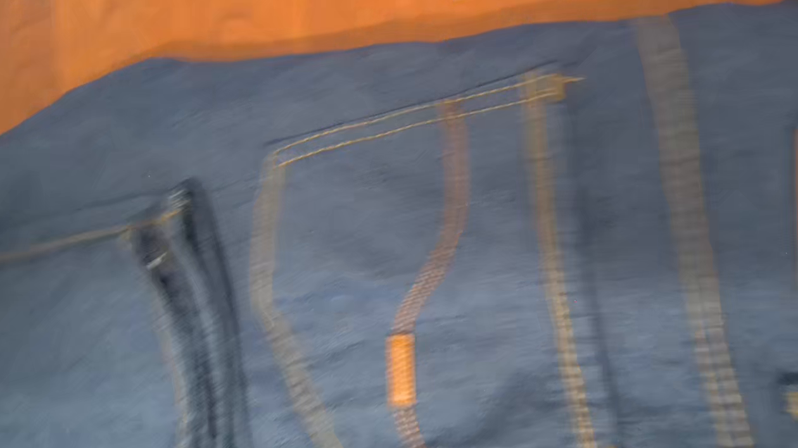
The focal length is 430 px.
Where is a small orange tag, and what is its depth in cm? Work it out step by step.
Pixel: (401, 371)
Edge pixels: (400, 334), (402, 407)
Size in the image = √((402 - 400)² + (407 - 334)²) = 73 px
Actual size ≈ 3.3 cm
Depth = focal length × actual size / size in the image = 430 × 3.3 / 73 = 19.4 cm
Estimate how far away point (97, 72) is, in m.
0.24
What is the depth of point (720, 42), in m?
0.17
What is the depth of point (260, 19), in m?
0.22
